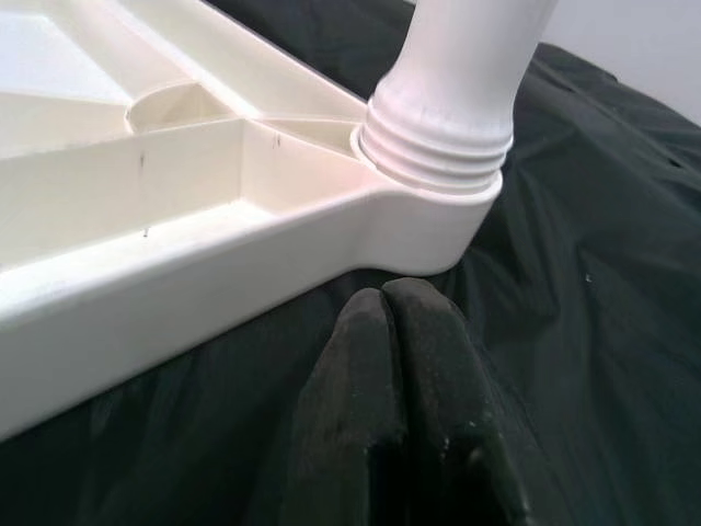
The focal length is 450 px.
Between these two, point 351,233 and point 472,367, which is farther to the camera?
point 351,233

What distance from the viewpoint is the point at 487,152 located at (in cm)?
14.1

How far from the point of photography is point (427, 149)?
136 mm

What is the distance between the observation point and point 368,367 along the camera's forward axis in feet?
0.21

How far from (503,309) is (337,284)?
63 mm

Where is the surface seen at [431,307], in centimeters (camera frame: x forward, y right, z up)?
(7.5, 1.4, -0.8)

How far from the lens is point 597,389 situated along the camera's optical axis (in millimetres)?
147

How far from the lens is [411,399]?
0.199ft

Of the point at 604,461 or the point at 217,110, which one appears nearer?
the point at 604,461

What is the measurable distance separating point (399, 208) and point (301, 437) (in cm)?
9.6

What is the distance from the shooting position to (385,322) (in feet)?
0.24

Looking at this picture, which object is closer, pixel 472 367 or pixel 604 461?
pixel 472 367

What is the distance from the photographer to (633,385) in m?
0.15

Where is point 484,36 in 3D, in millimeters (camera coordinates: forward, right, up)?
(121, 37, 61)

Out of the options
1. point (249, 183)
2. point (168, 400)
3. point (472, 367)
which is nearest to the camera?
point (472, 367)

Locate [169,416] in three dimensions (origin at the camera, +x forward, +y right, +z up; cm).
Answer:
(11.3, -4.7, -4.1)

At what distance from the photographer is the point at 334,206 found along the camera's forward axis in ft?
0.40

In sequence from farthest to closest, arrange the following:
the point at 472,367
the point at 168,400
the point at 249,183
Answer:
1. the point at 249,183
2. the point at 168,400
3. the point at 472,367

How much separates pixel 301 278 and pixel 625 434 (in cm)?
11.2

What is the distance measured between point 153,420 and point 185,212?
3.21 inches

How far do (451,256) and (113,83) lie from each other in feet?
0.66

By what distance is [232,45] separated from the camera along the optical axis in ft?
0.72
